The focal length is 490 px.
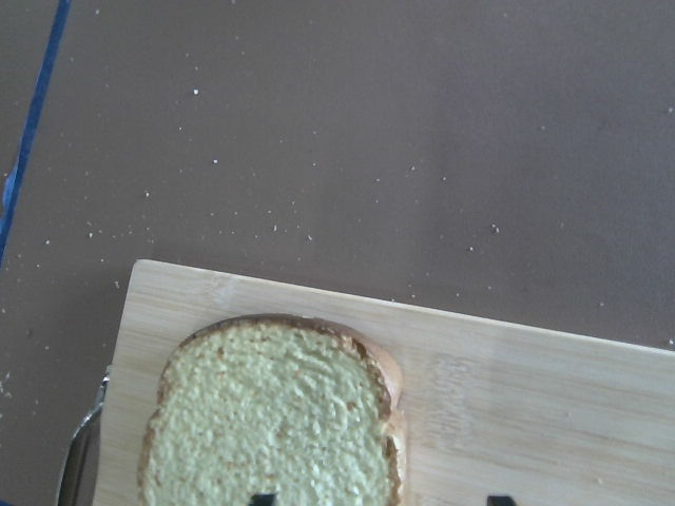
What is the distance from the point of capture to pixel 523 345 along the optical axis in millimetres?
198

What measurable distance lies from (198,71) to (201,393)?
0.575 ft

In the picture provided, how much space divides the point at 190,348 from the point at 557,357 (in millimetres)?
152

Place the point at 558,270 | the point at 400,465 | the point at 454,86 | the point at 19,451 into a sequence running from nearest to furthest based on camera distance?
the point at 400,465, the point at 558,270, the point at 454,86, the point at 19,451

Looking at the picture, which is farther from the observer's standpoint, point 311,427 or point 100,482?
point 100,482

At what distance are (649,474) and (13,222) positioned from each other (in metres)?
0.346

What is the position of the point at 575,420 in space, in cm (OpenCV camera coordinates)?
(9.2, 6.6, 19.0)

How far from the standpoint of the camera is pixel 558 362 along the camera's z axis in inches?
7.63

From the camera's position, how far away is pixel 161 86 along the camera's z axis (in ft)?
0.910

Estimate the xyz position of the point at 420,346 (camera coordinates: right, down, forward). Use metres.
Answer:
(0.035, 0.040, 0.208)

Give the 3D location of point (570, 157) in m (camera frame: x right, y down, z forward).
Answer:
(0.102, -0.042, 0.216)

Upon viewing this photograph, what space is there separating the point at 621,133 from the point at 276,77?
0.168 meters

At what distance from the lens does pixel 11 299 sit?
285mm

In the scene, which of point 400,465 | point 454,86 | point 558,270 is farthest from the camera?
point 454,86

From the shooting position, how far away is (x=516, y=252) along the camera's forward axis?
8.54 inches

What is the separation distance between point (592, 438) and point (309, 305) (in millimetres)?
126

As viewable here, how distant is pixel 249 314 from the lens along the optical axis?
22.2 cm

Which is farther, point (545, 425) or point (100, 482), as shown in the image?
point (100, 482)

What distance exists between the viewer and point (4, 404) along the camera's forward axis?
0.907ft

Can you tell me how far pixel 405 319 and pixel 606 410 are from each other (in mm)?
84

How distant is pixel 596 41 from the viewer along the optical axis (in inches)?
8.62

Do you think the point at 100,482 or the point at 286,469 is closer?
the point at 286,469

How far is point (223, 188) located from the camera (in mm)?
259
